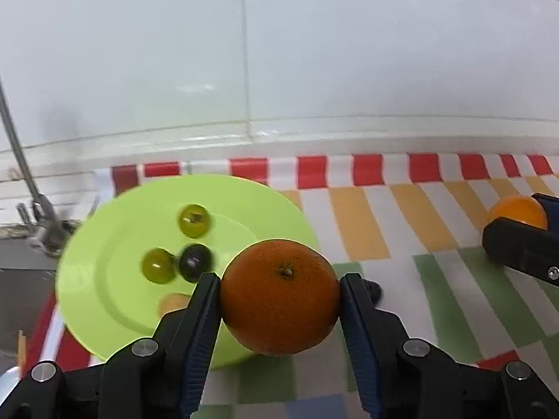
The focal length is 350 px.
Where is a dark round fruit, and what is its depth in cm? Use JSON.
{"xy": [196, 259], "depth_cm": 26.0}
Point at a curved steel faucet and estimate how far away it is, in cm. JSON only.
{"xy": [47, 236], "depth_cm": 29.1}
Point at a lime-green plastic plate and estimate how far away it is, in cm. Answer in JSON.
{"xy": [107, 303], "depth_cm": 24.3}
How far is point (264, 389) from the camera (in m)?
0.201
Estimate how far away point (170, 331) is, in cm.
8.8
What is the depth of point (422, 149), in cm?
40.4
